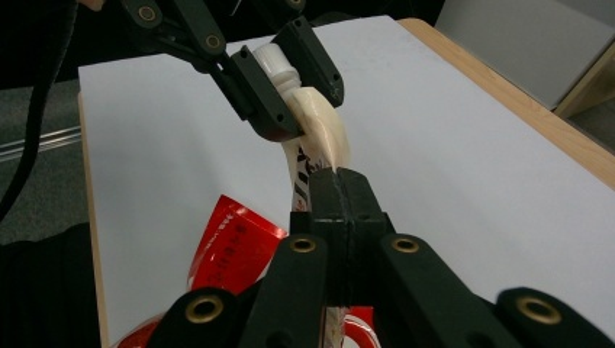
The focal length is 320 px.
> What's the camera's distance to pixel (x=70, y=118)?
1189 mm, roughly.
> Could you estimate how far pixel (x=338, y=199) is from the camera?
It's about 86 mm away.
> Pixel (x=563, y=150) vs pixel (x=197, y=274): is the first one nearer the camera?
No.
> What is the Euclidean distance between pixel (x=563, y=150) and pixel (x=70, y=118)?
Roughly 1472 mm.
> What's the as-the-crow-flies distance from pixel (x=118, y=183) to pixel (x=372, y=52)?
I get 391 mm.
